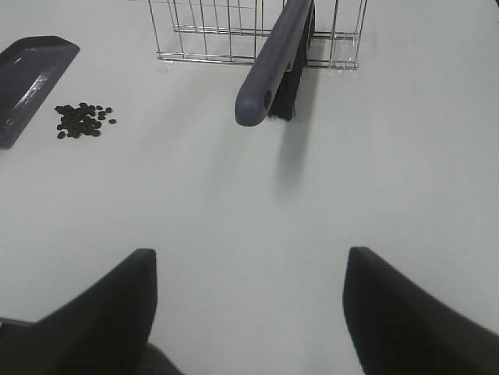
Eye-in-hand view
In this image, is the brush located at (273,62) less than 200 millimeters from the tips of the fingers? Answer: no
